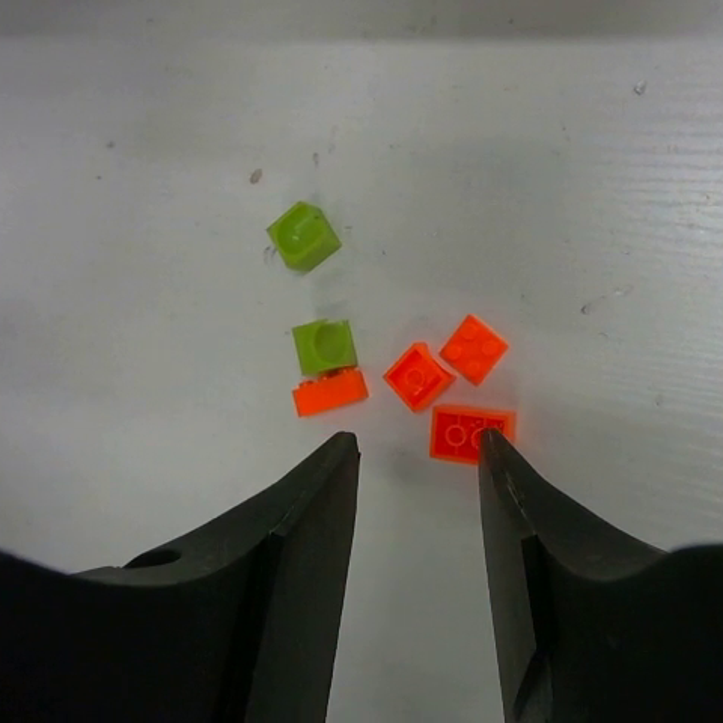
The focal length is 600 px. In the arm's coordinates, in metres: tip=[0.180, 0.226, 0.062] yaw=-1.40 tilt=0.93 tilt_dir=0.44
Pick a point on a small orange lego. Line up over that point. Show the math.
Small orange lego: at (416, 377)
Going straight down, the gripper lands at: (457, 430)
Gap right in the image ≈ -0.014 m
Gap up in the image ≈ 0.016 m
Image right, in the arm's axes = (cos(yaw), sin(yaw)) = (cos(-1.40), sin(-1.40)) = (0.170, -0.985)
Image up, in the arm's axes = (-sin(yaw), cos(yaw)) = (0.985, 0.170)
Move = gap right · image right + gap up · image up = -0.014 · (0.170, -0.985) + 0.016 · (0.985, 0.170) = (0.013, 0.017) m
Goal = tip + move = (0.180, 0.226) + (0.013, 0.017) = (0.193, 0.243) m
Length of the move = √(0.013² + 0.017²) = 0.021 m
Lined up already (within 0.02 m)? 0.021 ≥ 0.02, so no
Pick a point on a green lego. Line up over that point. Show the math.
Green lego: at (303, 237)
Going straight down, the gripper lands at: (457, 430)
Gap right in the image ≈ -0.050 m
Gap up in the image ≈ 0.061 m
Image right, in the arm's axes = (cos(yaw), sin(yaw)) = (cos(-1.40), sin(-1.40)) = (0.170, -0.985)
Image up, in the arm's axes = (-sin(yaw), cos(yaw)) = (0.985, 0.170)
Move = gap right · image right + gap up · image up = -0.050 · (0.170, -0.985) + 0.061 · (0.985, 0.170) = (0.052, 0.060) m
Goal = tip + move = (0.180, 0.226) + (0.052, 0.060) = (0.232, 0.286) m
Length of the move = √(0.052² + 0.060²) = 0.079 m
Lined up already (within 0.02 m)? 0.079 ≥ 0.02, so no
